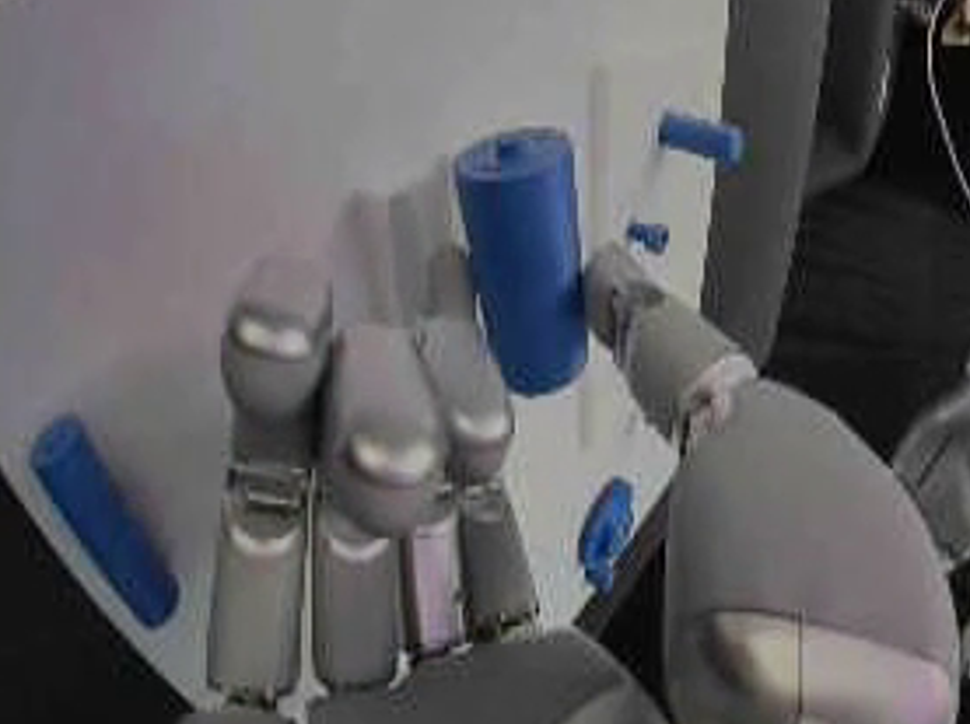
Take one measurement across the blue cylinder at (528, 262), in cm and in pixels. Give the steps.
Real size ≈ 3.0 cm
Edges: (474, 267), (578, 258)
Size in the image = sqrt((578 - 474)^2 + (267 - 258)^2) = 104 px
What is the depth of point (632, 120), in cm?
21.9
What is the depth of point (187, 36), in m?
0.078
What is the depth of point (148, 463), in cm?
9.8
